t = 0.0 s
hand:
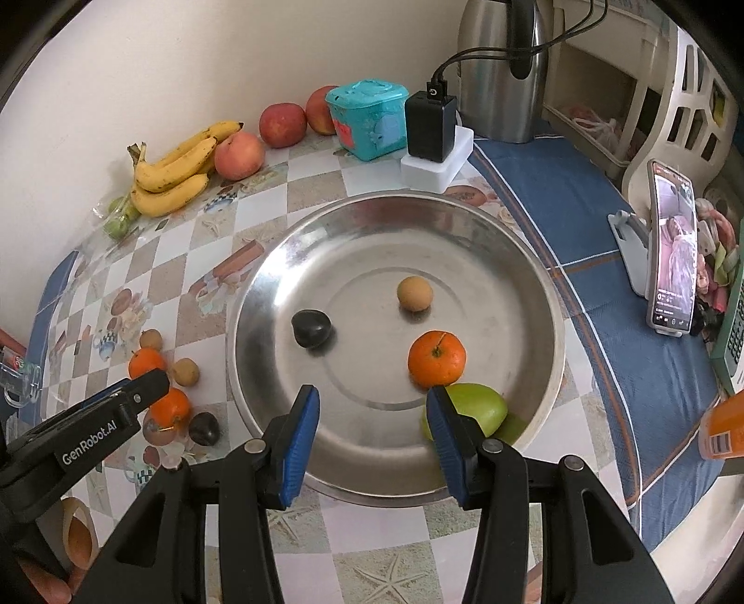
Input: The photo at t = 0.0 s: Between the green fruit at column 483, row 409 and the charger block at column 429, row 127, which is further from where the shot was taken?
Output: charger block
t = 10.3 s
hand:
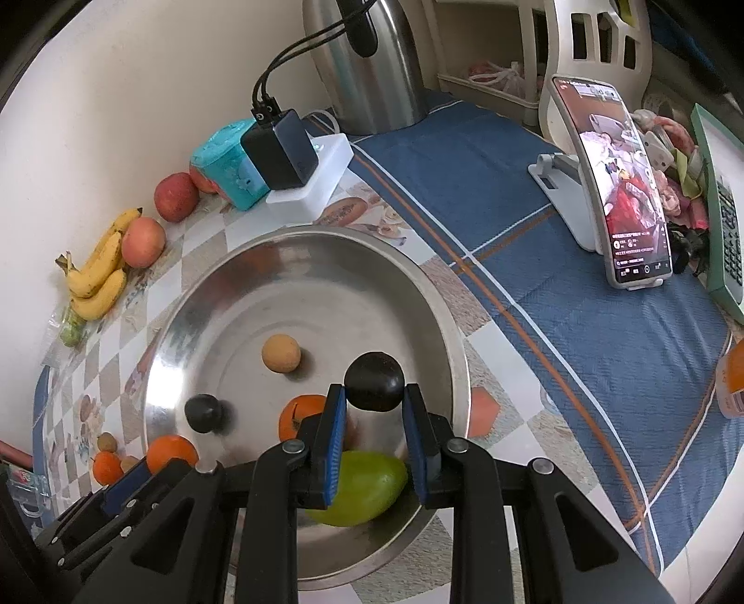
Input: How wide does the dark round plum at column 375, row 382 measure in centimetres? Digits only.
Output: 2.6
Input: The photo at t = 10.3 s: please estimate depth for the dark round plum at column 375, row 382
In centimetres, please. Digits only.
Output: 11.7
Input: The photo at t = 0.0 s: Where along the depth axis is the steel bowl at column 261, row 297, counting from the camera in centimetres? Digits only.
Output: 21.4
